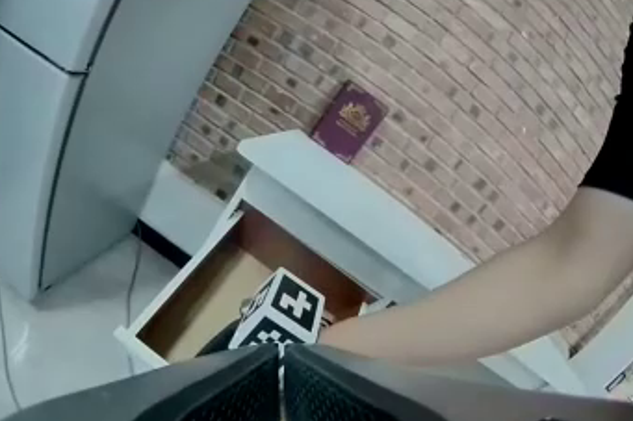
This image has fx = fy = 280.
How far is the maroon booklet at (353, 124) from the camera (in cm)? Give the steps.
Physical size: about 16.2 cm
Edges: (327, 107), (371, 136)
Size in the image = sqrt((371 - 327)^2 + (136 - 107)^2) = 53 px
Distance = focal length * physical size / size in the image = 280 * 16.2 / 53 = 85.6 cm
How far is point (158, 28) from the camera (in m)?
0.501
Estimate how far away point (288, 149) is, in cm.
55.1
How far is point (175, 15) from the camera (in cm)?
51.5
